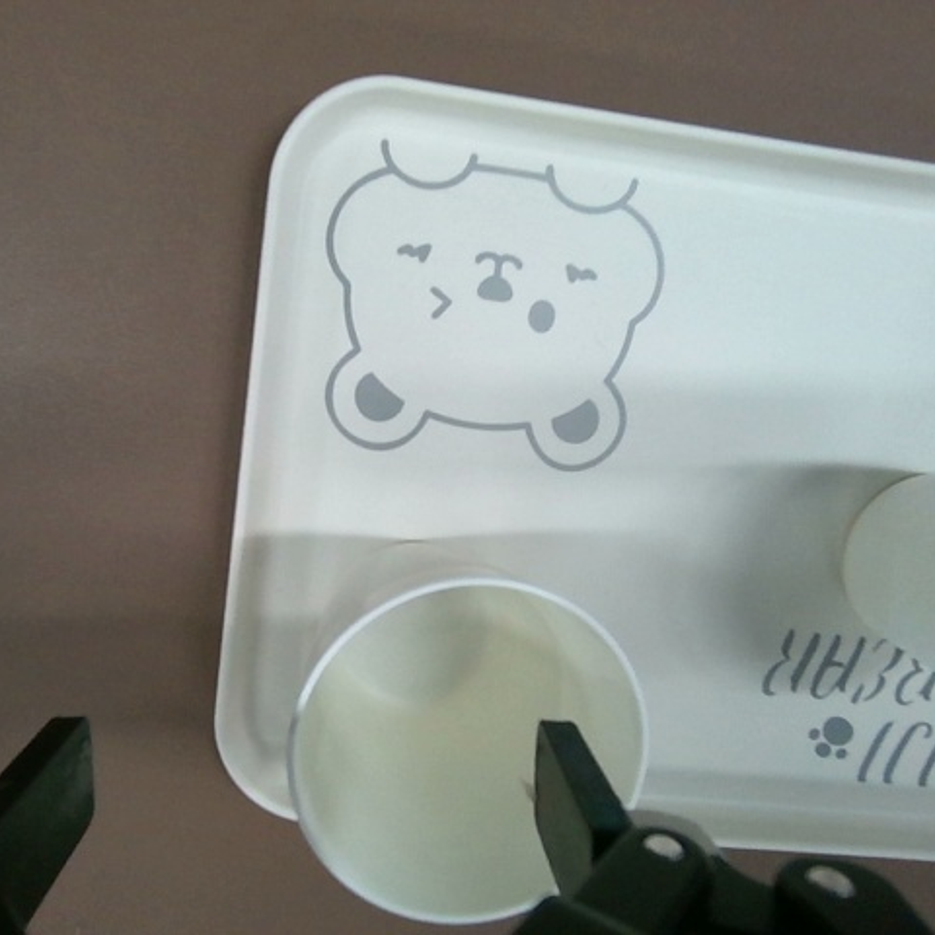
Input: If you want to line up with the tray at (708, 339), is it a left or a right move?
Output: Right
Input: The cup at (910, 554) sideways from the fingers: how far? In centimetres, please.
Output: Right 17.5 cm
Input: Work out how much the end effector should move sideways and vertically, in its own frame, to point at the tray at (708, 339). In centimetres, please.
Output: Right 11.9 cm, up 9.8 cm
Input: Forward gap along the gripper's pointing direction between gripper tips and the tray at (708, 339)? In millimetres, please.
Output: 80 mm
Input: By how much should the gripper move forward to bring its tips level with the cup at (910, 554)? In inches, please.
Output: 2.5 in
